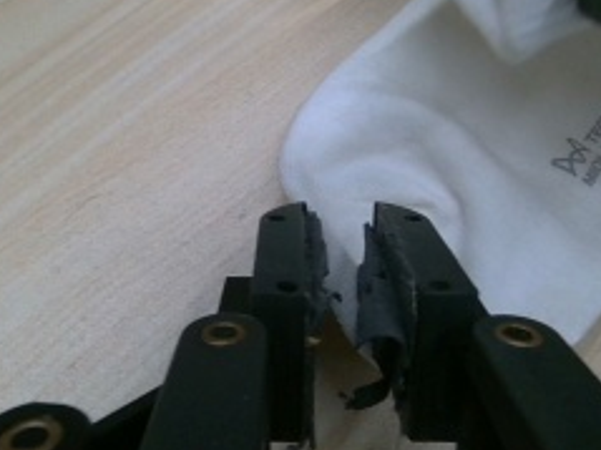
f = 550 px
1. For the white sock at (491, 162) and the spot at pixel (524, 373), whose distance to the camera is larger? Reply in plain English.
Of the white sock at (491, 162) and the spot at pixel (524, 373), the more distant from the viewpoint is the white sock at (491, 162).
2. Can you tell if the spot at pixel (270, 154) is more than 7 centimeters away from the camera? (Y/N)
Y
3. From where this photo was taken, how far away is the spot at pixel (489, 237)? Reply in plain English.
Seen from the camera, the spot at pixel (489, 237) lies at a depth of 10.5 centimeters.
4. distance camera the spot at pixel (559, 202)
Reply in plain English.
In this image, the depth of the spot at pixel (559, 202) is roughly 11.2 centimeters.
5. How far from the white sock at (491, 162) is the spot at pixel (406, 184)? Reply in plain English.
From the spot at pixel (406, 184) to the white sock at (491, 162) it is 2.0 centimeters.
